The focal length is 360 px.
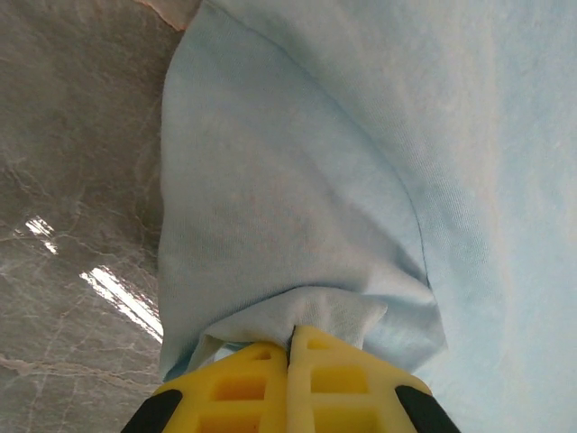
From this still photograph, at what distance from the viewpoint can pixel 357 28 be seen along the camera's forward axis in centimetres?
10.6

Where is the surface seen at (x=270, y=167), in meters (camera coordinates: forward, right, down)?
(0.111, -0.004, -0.016)

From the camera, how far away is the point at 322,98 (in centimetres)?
11.1

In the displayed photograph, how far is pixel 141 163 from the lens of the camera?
0.099 m

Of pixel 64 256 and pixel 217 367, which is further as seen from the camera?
pixel 64 256

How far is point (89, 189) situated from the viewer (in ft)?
0.316

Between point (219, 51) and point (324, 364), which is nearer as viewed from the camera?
point (324, 364)

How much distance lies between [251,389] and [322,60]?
0.294ft

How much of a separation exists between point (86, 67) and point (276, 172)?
0.057 m

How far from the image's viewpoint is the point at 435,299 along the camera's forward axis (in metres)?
0.154

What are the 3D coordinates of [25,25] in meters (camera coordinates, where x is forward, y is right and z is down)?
(0.079, -0.058, -0.043)

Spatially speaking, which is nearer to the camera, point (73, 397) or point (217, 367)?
point (217, 367)

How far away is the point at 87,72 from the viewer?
0.087m

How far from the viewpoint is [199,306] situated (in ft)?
0.333

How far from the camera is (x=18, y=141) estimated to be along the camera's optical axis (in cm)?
8.6

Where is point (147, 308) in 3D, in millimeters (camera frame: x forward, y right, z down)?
(116, -45, 30)

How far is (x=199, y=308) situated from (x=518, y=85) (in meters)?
0.148

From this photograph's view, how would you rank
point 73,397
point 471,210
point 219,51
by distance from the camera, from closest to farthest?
point 219,51
point 73,397
point 471,210

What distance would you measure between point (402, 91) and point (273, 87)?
4.4 cm

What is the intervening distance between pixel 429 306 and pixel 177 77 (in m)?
0.129

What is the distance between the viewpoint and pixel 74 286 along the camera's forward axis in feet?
0.342

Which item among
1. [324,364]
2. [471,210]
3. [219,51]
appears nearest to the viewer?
[324,364]
